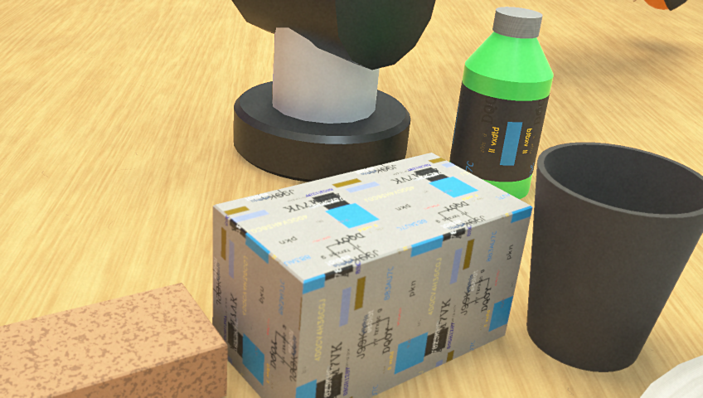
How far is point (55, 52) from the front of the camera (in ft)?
2.372

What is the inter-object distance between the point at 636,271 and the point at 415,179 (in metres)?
0.106

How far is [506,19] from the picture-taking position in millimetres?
475

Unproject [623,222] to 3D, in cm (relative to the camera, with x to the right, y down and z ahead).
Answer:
(11.2, 1.0, 31.1)

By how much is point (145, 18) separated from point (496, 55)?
0.518 metres

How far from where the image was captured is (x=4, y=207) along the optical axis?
449mm

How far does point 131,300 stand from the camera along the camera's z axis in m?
0.329

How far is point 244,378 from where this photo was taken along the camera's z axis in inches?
12.99

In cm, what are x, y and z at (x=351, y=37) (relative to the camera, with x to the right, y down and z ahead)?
(0.0, -10.0, 47.0)

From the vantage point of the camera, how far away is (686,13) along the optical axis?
3.824 ft

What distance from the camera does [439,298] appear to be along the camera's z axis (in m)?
0.328

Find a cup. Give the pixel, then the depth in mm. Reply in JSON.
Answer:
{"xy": [607, 249], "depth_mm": 320}

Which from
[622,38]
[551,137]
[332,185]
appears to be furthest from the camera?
[622,38]

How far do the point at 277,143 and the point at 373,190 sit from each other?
6.90 inches

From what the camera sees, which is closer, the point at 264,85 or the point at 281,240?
the point at 281,240

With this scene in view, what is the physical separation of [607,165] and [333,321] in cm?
17.3

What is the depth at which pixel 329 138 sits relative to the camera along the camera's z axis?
50.0cm

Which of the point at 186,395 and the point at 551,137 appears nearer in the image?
the point at 186,395

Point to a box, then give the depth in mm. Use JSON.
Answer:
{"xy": [364, 277], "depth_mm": 291}
